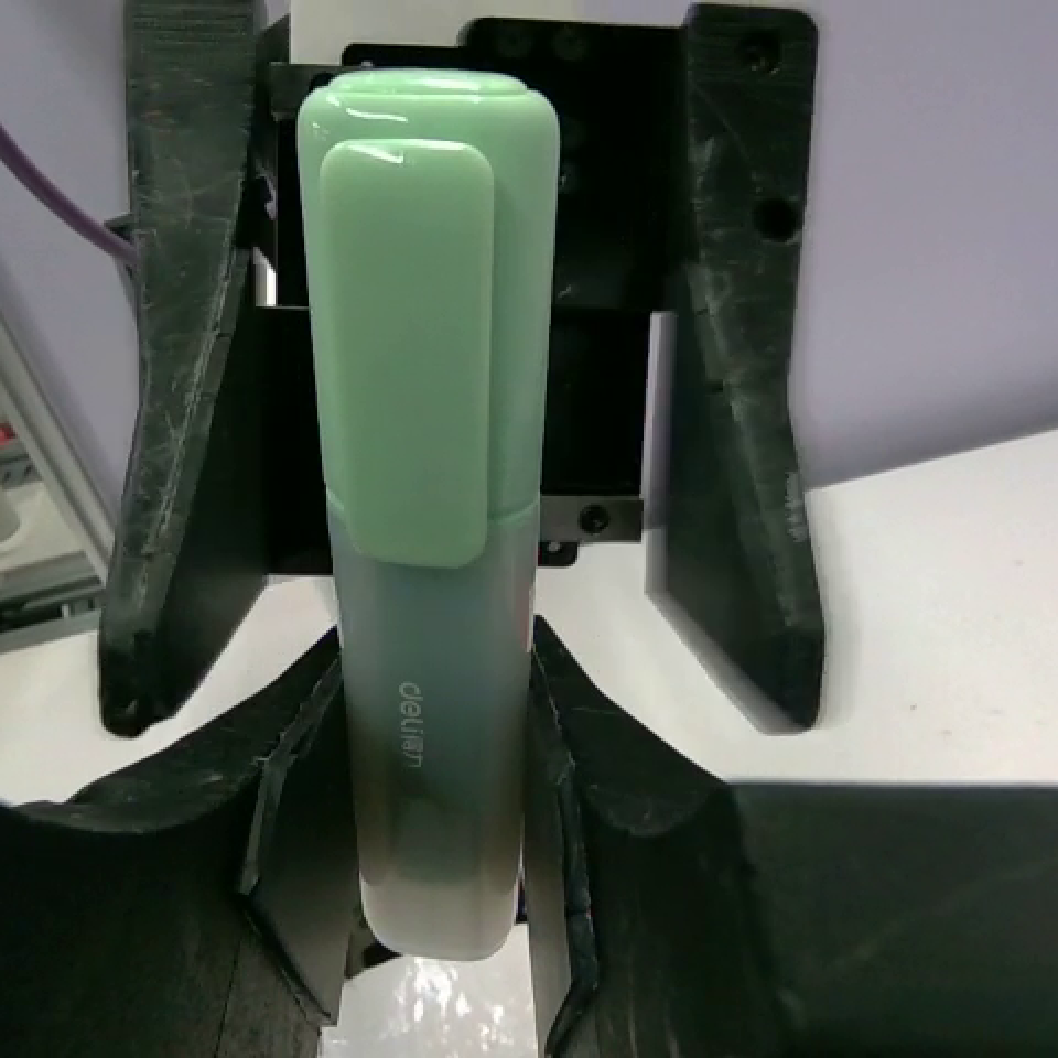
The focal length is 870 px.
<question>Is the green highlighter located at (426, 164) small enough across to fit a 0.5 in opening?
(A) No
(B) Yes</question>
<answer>A</answer>
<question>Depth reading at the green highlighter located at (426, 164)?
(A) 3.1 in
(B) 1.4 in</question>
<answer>A</answer>
